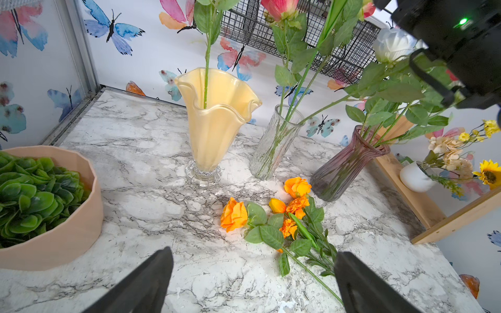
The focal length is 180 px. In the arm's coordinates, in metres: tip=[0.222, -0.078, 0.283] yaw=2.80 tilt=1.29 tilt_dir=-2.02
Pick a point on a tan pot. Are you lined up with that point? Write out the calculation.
Tan pot: at (54, 248)
Where the gripper would land if lowered straight down: below the picture
Error right in the picture ≈ -0.190 m
Error up in the picture ≈ 0.052 m
Picture right, in the arm's axes = (cos(yaw), sin(yaw)) = (cos(2.80), sin(2.80)) = (-0.942, 0.335)
Picture up, in the arm's axes = (-sin(yaw), cos(yaw)) = (-0.335, -0.942)
Move = error right * picture right + error up * picture up = -0.190 * (-0.942, 0.335) + 0.052 * (-0.335, -0.942) = (0.162, -0.113) m
Target = tip + move = (0.222, -0.078) + (0.162, -0.113) = (0.384, -0.191) m
Length of the move = sqrt(0.162^2 + (-0.113)^2) = 0.198 m
Lined up (within 0.02 m)? 0.198 >= 0.02, so no
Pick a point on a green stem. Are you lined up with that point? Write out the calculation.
Green stem: at (300, 263)
Where the gripper would land if lowered straight down: below the picture
Error right in the picture ≈ 0.199 m
Error up in the picture ≈ 0.091 m
Picture right, in the arm's axes = (cos(yaw), sin(yaw)) = (cos(2.80), sin(2.80)) = (-0.942, 0.335)
Picture up, in the arm's axes = (-sin(yaw), cos(yaw)) = (-0.335, -0.942)
Move = error right * picture right + error up * picture up = 0.199 * (-0.942, 0.335) + 0.091 * (-0.335, -0.942) = (-0.218, -0.019) m
Target = tip + move = (0.222, -0.078) + (-0.218, -0.019) = (0.004, -0.097) m
Length of the move = sqrt((-0.218)^2 + (-0.019)^2) = 0.219 m
Lined up (within 0.02 m)? 0.219 >= 0.02, so no
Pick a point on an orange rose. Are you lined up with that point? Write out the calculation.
Orange rose: at (233, 217)
Where the gripper would land if lowered straight down: below the picture
Error right in the picture ≈ 0.040 m
Error up in the picture ≈ 0.146 m
Picture right, in the arm's axes = (cos(yaw), sin(yaw)) = (cos(2.80), sin(2.80)) = (-0.942, 0.335)
Picture up, in the arm's axes = (-sin(yaw), cos(yaw)) = (-0.335, -0.942)
Move = error right * picture right + error up * picture up = 0.040 * (-0.942, 0.335) + 0.146 * (-0.335, -0.942) = (-0.087, -0.124) m
Target = tip + move = (0.222, -0.078) + (-0.087, -0.124) = (0.135, -0.202) m
Length of the move = sqrt((-0.087)^2 + (-0.124)^2) = 0.151 m
Lined up (within 0.02 m)? 0.151 >= 0.02, so no
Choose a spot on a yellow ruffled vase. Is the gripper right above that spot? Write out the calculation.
Yellow ruffled vase: at (214, 123)
Where the gripper would land if lowered straight down: below the picture
Error right in the picture ≈ -0.038 m
Error up in the picture ≈ 0.209 m
Picture right, in the arm's axes = (cos(yaw), sin(yaw)) = (cos(2.80), sin(2.80)) = (-0.942, 0.335)
Picture up, in the arm's axes = (-sin(yaw), cos(yaw)) = (-0.335, -0.942)
Move = error right * picture right + error up * picture up = -0.038 * (-0.942, 0.335) + 0.209 * (-0.335, -0.942) = (-0.034, -0.210) m
Target = tip + move = (0.222, -0.078) + (-0.034, -0.210) = (0.188, -0.288) m
Length of the move = sqrt((-0.034)^2 + (-0.210)^2) = 0.213 m
Lined up (within 0.02 m)? 0.213 >= 0.02, so no
